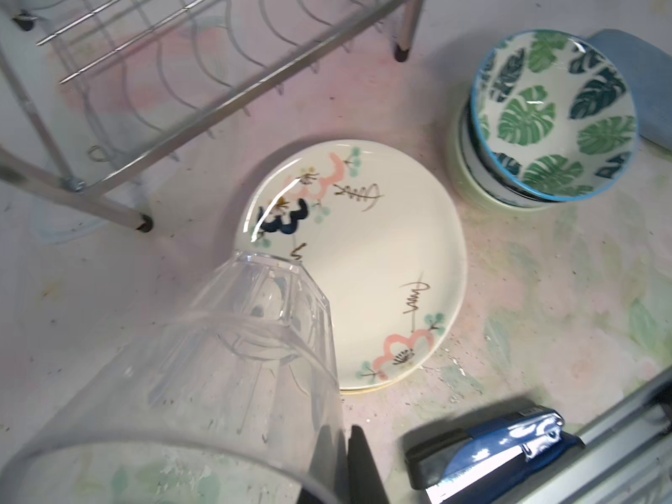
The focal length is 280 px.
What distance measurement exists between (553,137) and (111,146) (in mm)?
414

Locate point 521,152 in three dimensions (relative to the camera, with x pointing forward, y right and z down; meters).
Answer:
(0.252, 0.161, -0.079)

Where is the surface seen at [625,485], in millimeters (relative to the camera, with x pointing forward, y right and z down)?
(262, 291, 218)

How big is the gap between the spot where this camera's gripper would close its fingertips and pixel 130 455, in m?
0.059

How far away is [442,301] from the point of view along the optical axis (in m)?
0.240

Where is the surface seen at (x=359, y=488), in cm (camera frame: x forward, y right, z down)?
(6.3, 0.6, 5.2)

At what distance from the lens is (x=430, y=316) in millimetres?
241

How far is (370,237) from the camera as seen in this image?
257 millimetres

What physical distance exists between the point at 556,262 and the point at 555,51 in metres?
0.177

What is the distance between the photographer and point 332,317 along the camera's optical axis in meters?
0.252

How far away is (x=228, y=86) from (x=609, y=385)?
0.484m

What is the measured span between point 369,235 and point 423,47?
0.210 metres

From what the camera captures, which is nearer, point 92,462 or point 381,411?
point 92,462

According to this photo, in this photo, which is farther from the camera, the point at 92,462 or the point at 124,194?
the point at 124,194

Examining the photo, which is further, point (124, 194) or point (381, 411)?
point (124, 194)

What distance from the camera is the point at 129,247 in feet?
0.923

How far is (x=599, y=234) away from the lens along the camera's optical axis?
297mm

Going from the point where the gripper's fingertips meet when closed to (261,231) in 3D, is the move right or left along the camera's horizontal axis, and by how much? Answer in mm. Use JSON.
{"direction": "left", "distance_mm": 67}

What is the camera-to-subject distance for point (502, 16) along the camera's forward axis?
32.8 cm

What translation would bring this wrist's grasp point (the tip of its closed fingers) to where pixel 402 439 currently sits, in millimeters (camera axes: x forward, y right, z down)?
(173, 65, 113)

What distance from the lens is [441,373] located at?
10.73 inches

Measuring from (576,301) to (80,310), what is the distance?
496 mm

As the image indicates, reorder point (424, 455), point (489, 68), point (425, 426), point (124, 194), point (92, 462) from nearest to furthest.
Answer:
point (92, 462) < point (489, 68) < point (424, 455) < point (425, 426) < point (124, 194)

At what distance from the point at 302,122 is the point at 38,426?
0.372 metres

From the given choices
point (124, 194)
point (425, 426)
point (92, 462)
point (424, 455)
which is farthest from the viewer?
point (124, 194)

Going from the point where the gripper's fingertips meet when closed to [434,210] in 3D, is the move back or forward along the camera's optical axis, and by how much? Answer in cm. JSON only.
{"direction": "forward", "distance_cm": 15.5}

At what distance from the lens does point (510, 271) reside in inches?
11.35
